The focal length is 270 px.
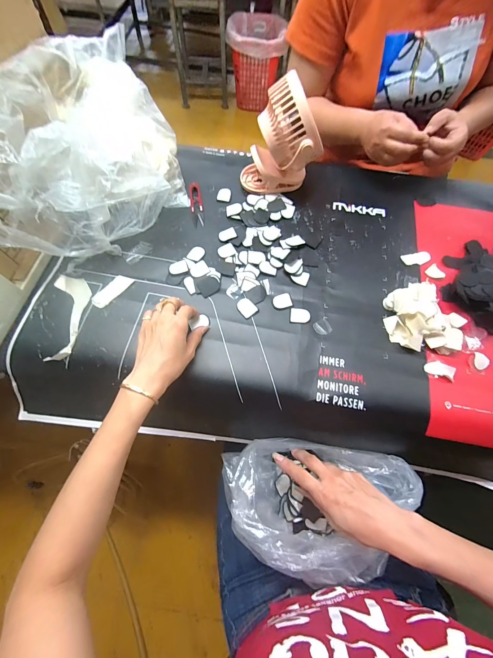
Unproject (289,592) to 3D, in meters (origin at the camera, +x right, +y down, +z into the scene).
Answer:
(0.059, 0.355, 0.371)

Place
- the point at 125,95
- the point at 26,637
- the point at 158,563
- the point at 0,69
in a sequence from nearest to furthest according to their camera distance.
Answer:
the point at 26,637, the point at 0,69, the point at 125,95, the point at 158,563

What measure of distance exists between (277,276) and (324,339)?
5.21 inches

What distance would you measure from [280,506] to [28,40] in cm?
77.6

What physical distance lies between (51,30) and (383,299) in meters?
2.15

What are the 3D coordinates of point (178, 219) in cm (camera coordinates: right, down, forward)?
(-12.8, -20.5, 51.4)

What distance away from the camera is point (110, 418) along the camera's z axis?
315 millimetres

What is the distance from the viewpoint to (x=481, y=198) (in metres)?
0.57

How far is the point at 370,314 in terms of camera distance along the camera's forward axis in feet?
1.47

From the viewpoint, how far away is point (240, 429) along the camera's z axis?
45.9 cm

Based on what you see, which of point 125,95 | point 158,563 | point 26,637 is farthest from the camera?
point 158,563

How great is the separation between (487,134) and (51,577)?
7.979 feet

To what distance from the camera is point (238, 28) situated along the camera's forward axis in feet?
4.98

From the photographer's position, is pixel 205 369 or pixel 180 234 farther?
pixel 180 234

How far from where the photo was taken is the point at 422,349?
42.2 centimetres

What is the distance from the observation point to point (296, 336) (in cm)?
42.6

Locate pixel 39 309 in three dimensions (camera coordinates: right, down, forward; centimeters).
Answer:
(-32.8, -3.1, 43.5)

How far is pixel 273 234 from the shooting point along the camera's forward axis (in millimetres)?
497

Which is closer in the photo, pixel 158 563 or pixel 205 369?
pixel 205 369

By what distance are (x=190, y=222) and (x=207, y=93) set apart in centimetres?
175.8

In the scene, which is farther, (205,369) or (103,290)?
(103,290)

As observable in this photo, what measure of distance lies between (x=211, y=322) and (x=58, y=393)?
0.865ft

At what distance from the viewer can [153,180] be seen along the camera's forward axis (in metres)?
0.40
